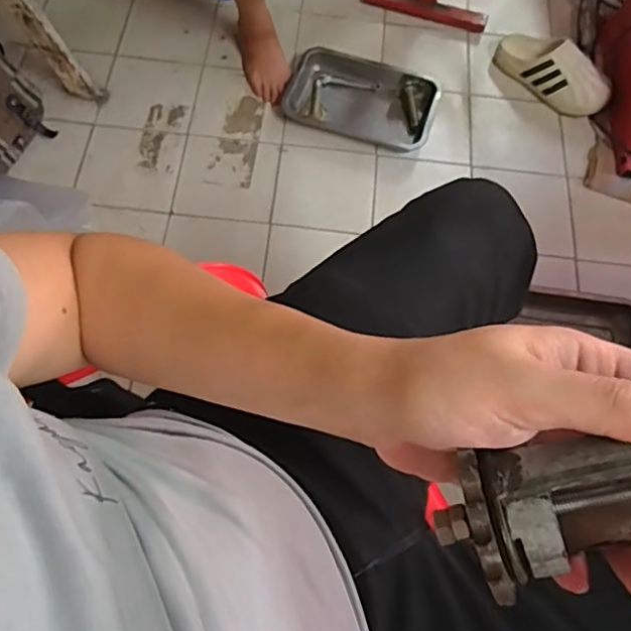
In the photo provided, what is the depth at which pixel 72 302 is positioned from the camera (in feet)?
1.07

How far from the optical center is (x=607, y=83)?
1.21 metres

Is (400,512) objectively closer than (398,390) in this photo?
No

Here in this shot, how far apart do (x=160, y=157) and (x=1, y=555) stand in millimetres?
1072

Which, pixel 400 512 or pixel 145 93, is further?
pixel 145 93

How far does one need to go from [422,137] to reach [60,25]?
0.83 metres

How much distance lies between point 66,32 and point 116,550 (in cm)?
133.5

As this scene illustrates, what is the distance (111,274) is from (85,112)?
1.02m

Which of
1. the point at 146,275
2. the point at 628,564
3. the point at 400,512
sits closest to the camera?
the point at 628,564

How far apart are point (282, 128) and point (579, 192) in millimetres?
608

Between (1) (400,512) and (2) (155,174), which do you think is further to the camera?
(2) (155,174)

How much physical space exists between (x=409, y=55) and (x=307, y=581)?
4.102ft

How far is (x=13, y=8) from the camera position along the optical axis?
100.4 cm

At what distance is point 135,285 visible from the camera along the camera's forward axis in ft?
1.05

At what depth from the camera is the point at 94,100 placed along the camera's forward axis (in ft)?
3.95

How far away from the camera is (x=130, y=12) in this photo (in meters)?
1.30

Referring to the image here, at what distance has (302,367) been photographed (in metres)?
0.26

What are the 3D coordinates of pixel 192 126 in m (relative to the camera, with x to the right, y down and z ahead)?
(-0.257, -0.390, 1.207)

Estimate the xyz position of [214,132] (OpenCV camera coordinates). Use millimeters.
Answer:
(-211, -378, 1209)

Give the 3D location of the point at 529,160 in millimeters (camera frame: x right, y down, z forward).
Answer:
(435, -316, 1219)

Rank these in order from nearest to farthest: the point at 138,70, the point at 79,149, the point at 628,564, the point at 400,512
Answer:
the point at 628,564
the point at 400,512
the point at 79,149
the point at 138,70

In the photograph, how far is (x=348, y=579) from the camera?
1.201 ft

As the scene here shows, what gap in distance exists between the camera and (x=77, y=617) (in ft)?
0.64
